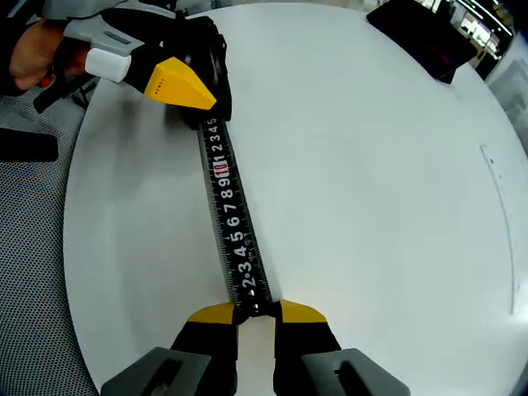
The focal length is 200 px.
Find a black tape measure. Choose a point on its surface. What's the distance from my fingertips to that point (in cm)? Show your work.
Where the fingertips would meet: at (263, 294), depth ≈ 12.5 cm
Black tape measure: at (245, 273), depth ≈ 11.3 cm
Forward = object depth - fingertip depth = 11.3 - 12.5 = -1.2 cm
Right of the fingertips ≈ -1.1 cm
Down from the fingertips ≈ -2.0 cm
Straight-line distance = √(forward² + right² + down²) = √((-1.2)² + (-1.1)² + (-2.0)²) = 2.6 cm
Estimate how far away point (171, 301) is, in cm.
12.9
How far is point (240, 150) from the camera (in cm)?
16.6
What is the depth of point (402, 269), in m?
0.129
